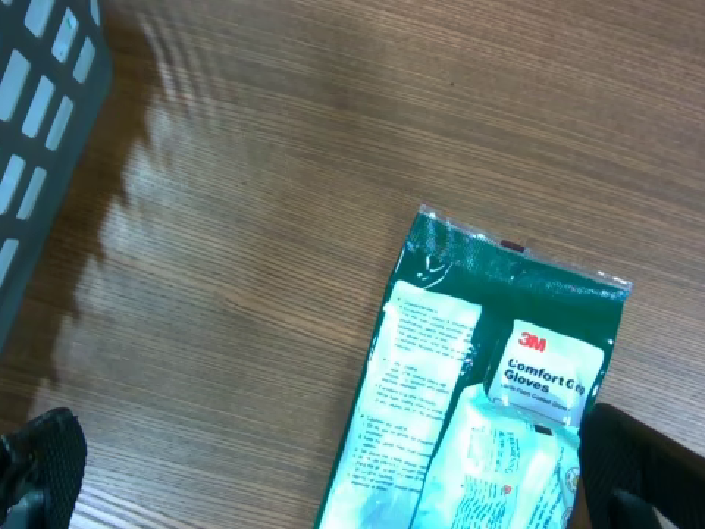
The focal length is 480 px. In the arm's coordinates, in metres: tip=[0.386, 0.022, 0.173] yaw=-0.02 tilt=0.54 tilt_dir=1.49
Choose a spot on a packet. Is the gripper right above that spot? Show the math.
Packet: pixel (489, 351)
Where the gripper would land: (319, 349)
Offset right in the picture ≈ 0.096 m
Offset up in the picture ≈ 0.001 m
Picture right, in the arm's axes = (cos(yaw), sin(yaw)) = (cos(-0.02), sin(-0.02)) = (1.000, -0.020)
Picture up, in the arm's axes = (-sin(yaw), cos(yaw)) = (0.020, 1.000)
Move = offset right × picture right + offset up × picture up = 0.096 × (1.000, -0.020) + 0.001 × (0.020, 1.000) = (0.096, -0.001) m
New position = tip + move = (0.386, 0.022) + (0.096, -0.001) = (0.482, 0.021) m
Length of the move = √(0.096² + (-0.001)²) = 0.096 m
Lined up (within 0.02 m)? 0.096 ≥ 0.02, so no
